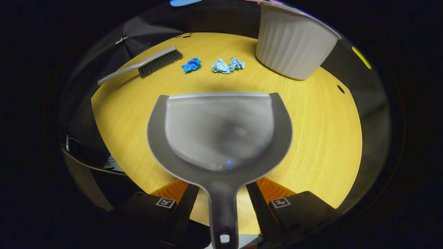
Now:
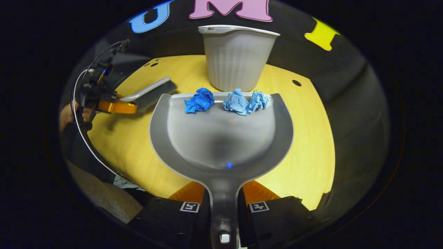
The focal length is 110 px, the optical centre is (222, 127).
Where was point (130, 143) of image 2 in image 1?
[135, 103]
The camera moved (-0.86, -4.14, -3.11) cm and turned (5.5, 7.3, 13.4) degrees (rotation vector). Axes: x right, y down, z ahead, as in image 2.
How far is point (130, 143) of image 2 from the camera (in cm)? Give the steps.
In image 1: (135, 103)
Lens distortion: too large to triangulate
Depth by eye ≈ 20.2 cm
